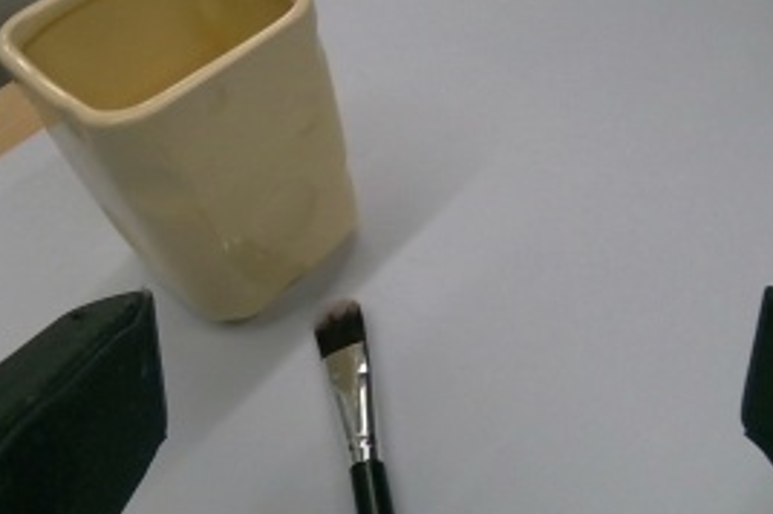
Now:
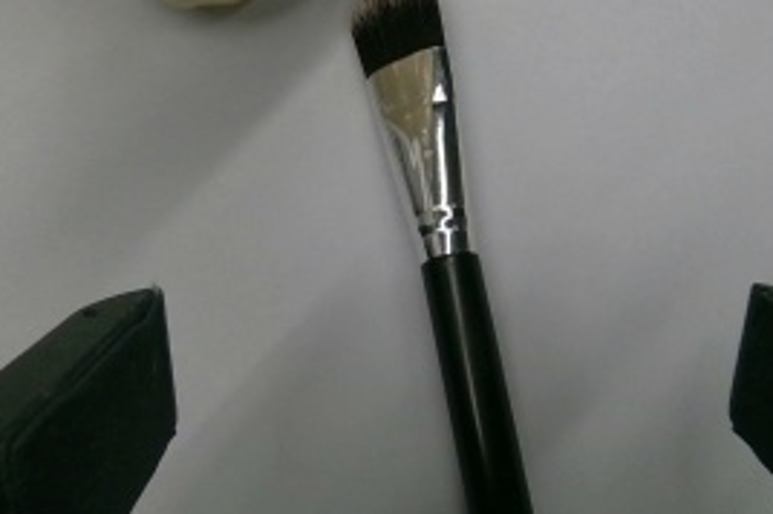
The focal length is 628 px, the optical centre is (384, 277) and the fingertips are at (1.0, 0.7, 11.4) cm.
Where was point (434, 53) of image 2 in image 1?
[360, 346]
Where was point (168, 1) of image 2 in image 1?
[207, 316]
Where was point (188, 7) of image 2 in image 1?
[219, 320]
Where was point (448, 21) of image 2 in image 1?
[370, 331]
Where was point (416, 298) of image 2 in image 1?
[346, 491]
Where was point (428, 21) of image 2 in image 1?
[357, 328]
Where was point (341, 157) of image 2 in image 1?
[305, 407]
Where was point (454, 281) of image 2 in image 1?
[370, 478]
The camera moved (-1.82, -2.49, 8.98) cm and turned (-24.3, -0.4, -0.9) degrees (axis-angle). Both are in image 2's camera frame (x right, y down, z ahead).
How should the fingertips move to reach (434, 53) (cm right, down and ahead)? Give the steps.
Match in image 1: (360, 346)
Lens distortion: small
Corrected for the turn = (360, 346) rotated by (24.3, 0.4, 0.9) degrees = (365, 72)
Disparity in x = 365 - 434 = -69 px
Pixels from centre = 365 - 384 = -19 px
Depth = (focal length * move right - pixels from centre * move ahead) / disparity = (628 * (-1.82) - (-19) * 8.98) / (-69) = (-1142.96 - (-170.62)) / (-69) = -972.34 / (-69) = 14.1 cm
Right of the camera = (x - centre x) * depth / focal length = (434 - 384) * 14.1 / 628 = 1.1 cm
Down from the camera = (y - centre y) * depth / focal length = (53 - 277) * 14.1 / 628 = -5.0 cm
Offset = (right, down, depth) - fingertips = (1.1, -5.0, 14.1) - (1.0, 0.7, 11.4) = (0.1, -5.7, 2.7) cm
Between the fingers? no
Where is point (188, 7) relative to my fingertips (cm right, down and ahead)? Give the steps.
Match in image 1: (219, 320)
Lens distortion: small, but the parallax is too slight for a reliable depth
Depth ≈ 14.4 cm
Right of the camera = (x - centre x) * depth / focal length = (188 - 384) * 14.4 / 628 = -4.5 cm
Down from the camera = (y - centre y) * depth / focal length = (7 - 277) * 14.4 / 628 = -6.2 cm
Offset = (right, down, depth) - fingertips = (-4.5, -6.2, 14.4) - (1.0, 0.7, 11.4) = (-5.5, -6.9, 3.0) cm
Between the fingers? no
